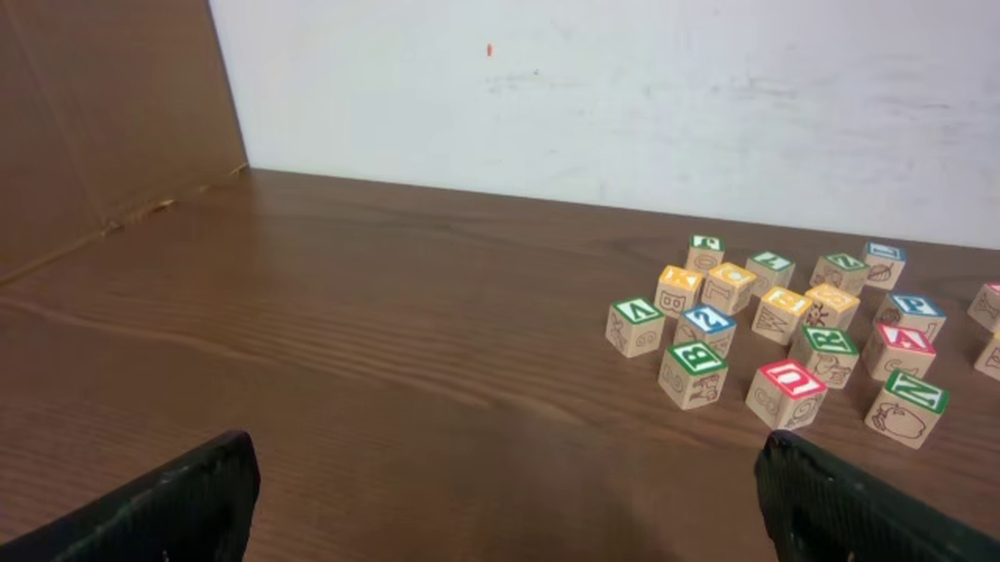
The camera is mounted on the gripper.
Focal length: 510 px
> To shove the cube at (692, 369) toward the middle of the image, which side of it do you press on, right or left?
Right
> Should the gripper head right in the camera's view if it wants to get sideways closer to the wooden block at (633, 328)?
Yes
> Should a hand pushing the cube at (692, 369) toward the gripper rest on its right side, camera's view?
Yes
